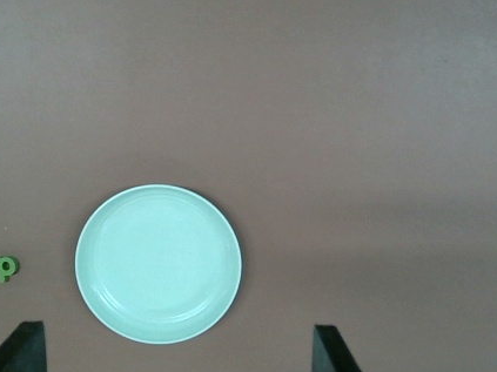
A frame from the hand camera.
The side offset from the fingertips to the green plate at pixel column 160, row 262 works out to 0.05 metres to the left.
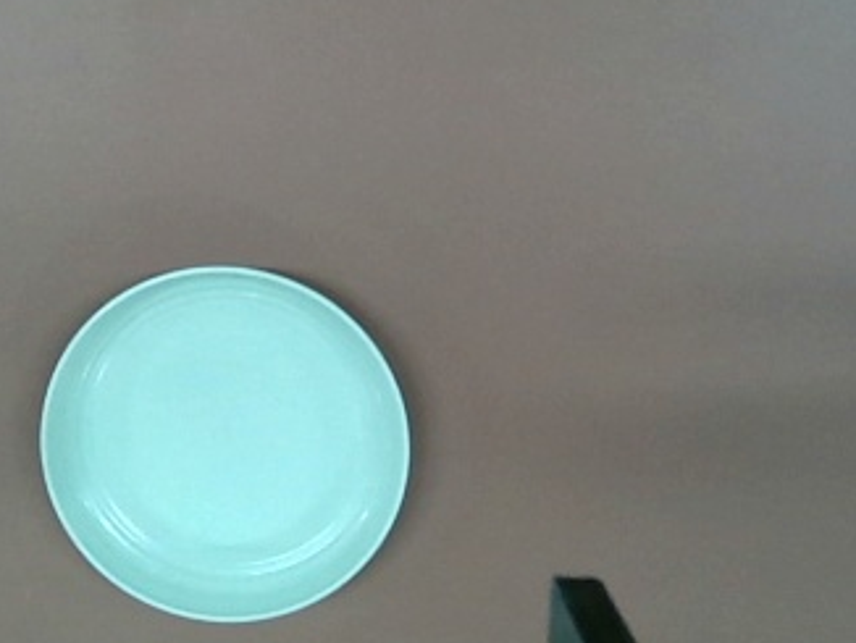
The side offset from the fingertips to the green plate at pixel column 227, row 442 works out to 0.04 metres to the left.
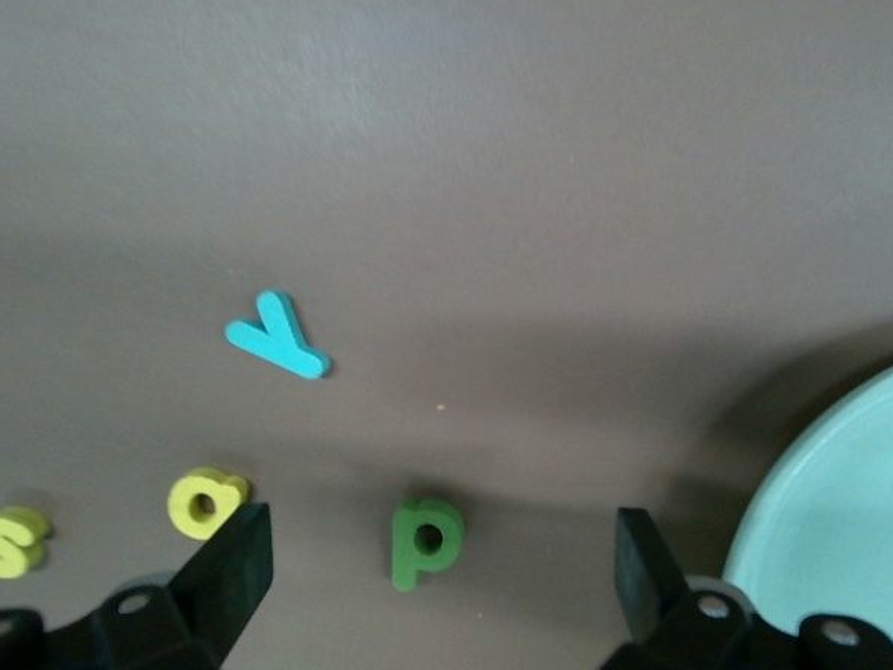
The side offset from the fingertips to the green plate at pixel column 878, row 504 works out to 0.14 metres to the right.
